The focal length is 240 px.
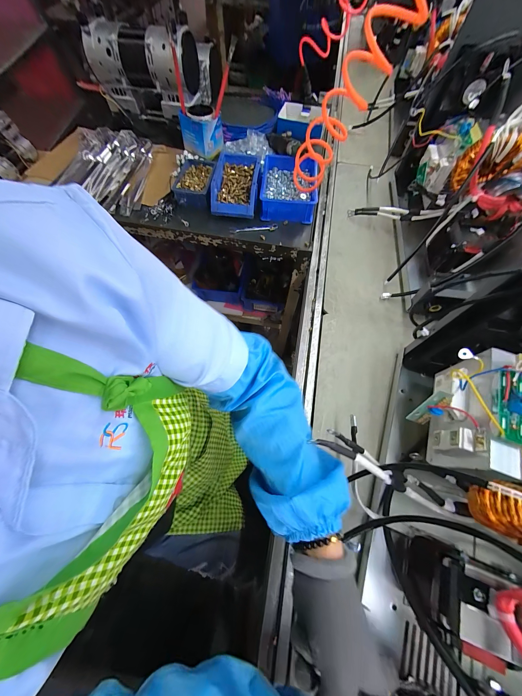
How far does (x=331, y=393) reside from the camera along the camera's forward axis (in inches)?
19.16

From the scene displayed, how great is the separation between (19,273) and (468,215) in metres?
0.712

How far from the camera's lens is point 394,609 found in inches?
13.67

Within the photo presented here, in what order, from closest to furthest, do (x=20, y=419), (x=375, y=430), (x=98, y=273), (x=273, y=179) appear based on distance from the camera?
(x=20, y=419)
(x=98, y=273)
(x=375, y=430)
(x=273, y=179)

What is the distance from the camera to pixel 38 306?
142 millimetres

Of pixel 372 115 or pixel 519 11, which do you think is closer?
pixel 519 11

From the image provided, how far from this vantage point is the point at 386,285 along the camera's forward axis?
0.594m

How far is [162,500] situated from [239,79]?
8.838 feet

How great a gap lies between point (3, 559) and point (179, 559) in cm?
47.3

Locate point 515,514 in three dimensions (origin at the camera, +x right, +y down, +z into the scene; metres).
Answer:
(0.240, 0.157, 0.228)

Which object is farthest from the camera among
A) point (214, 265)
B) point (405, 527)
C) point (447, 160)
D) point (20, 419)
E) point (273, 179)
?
point (214, 265)

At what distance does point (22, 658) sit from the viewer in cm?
16.2

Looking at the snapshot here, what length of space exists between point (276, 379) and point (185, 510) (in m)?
0.387

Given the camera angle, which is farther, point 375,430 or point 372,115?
point 372,115

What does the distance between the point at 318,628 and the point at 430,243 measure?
724mm

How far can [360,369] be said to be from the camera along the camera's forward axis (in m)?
0.511

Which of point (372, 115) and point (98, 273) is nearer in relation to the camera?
point (98, 273)

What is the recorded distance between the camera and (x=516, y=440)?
0.896 feet

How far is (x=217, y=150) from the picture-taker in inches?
29.84

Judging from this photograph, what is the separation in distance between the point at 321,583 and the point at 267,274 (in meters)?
1.040

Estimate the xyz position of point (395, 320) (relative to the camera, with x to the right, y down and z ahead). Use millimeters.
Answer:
(311, -63, 560)

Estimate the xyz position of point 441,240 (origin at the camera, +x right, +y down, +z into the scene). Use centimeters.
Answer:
(42.7, -25.5, 57.0)

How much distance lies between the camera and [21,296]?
0.454 feet
